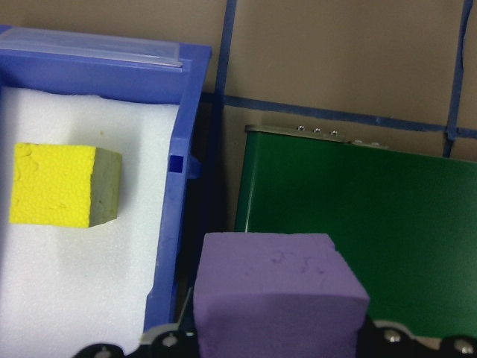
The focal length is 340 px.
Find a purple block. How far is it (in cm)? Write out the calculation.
Location: (280, 294)
Endpoints: (193, 294), (367, 294)
Size in pixels = 367 - 193 = 174 px
Actual size ≈ 6.2 cm
Depth = focal length * actual size / size in pixels = 340 * 6.2 / 174 = 12.1 cm
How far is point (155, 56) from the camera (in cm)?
28.2
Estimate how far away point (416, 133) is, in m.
0.352
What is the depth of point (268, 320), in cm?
12.5
